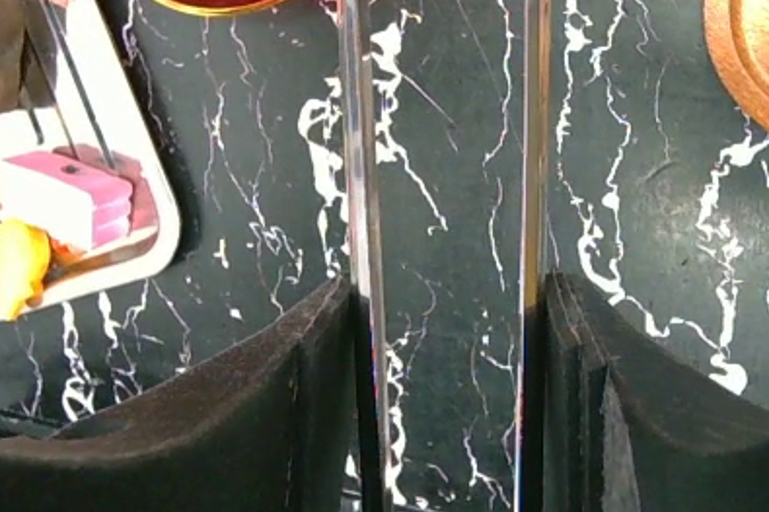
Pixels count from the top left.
**Question:** Pulling the pink block sweet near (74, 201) toward the side edge of the photo it's closest to: right or left?
**Answer:** left

**Question:** After a top-bottom mirror of this image, would the pink block sweet sit in the left or right half?
**Answer:** left

